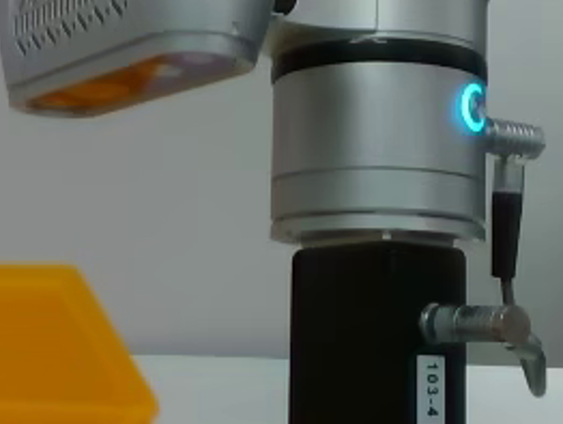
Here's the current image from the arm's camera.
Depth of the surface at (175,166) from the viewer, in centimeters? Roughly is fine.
Roughly 87 cm from the viewpoint.
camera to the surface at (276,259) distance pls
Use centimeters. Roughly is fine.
Depth: 86 cm.
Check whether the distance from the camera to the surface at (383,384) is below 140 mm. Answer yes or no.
no
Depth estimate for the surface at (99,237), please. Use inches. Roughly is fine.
Roughly 35 in from the viewpoint.
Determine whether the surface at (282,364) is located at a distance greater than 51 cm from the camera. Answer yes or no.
yes
